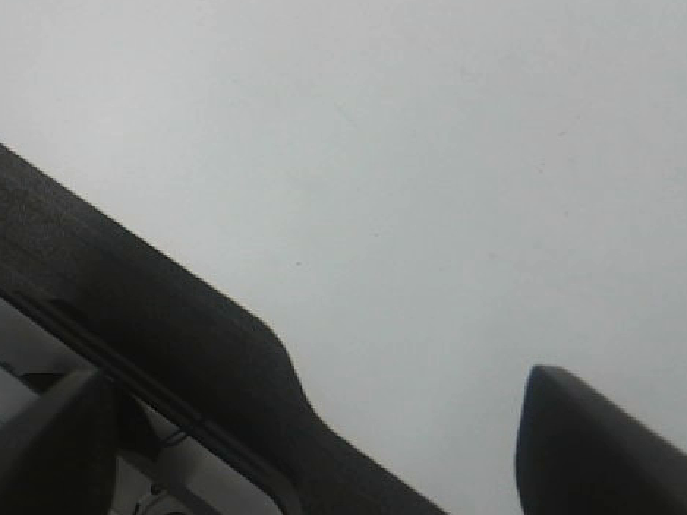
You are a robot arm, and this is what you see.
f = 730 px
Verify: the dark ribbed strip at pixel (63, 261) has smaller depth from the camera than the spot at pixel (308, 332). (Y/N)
N

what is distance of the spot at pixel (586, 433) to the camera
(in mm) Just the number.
99

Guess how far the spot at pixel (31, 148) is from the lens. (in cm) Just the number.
39.4

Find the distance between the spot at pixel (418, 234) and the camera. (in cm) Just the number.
37.6

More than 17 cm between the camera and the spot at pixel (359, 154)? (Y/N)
Y

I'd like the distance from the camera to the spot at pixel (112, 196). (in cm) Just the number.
38.9

